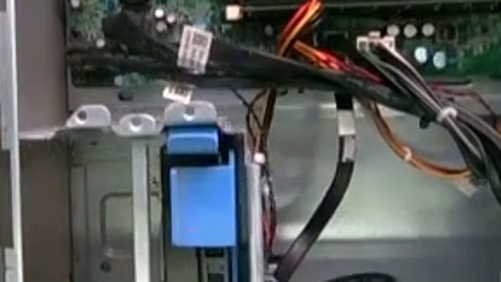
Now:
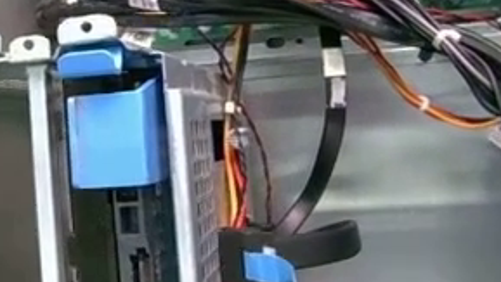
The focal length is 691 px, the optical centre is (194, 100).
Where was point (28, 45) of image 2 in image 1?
[136, 122]
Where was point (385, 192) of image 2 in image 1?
[365, 225]
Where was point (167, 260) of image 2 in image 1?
out of view
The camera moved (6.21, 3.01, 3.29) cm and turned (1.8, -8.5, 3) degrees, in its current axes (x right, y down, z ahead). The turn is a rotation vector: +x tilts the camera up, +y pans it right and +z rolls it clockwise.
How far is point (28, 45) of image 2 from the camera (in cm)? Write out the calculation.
Match in image 1: (136, 122)
Lens distortion: small
With the camera's turn undone = (136, 122) rotated by (-1.8, 8.5, -3) degrees = (240, 144)
Disparity in x = 240 - 28 = 212 px
Pixels from centre = 240 - 194 = 46 px
Depth = (focal length · move right - pixels from centre · move ahead) / disparity = (691 · 6.21 - 46 · 3.29) / 212 = (4291.11 - 151.34) / 212 = 4139.77 / 212 = 19.5 cm
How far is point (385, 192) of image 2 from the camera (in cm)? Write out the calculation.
Match in image 1: (365, 225)
Lens distortion: small
With the camera's turn undone = (365, 225) rotated by (-1.8, 8.5, -3) degrees = (488, 242)
Disparity in x = 488 - 385 = 103 px
Pixels from centre = 488 - 194 = 294 px
Depth = (focal length · move right - pixels from centre · move ahead) / disparity = (691 · 6.21 - 294 · 3.29) / 103 = (4291.11 - 967.26) / 103 = 3323.85 / 103 = 32.3 cm
